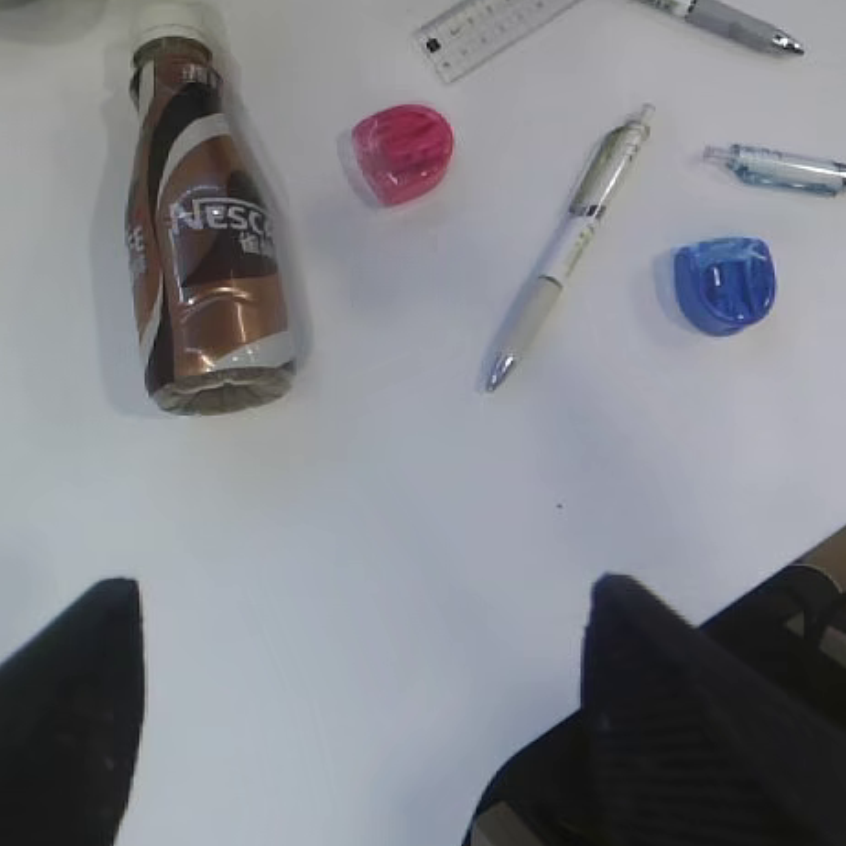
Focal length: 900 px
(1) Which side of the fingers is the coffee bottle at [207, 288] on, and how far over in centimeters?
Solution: left by 5.5
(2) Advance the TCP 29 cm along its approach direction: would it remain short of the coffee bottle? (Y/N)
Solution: N
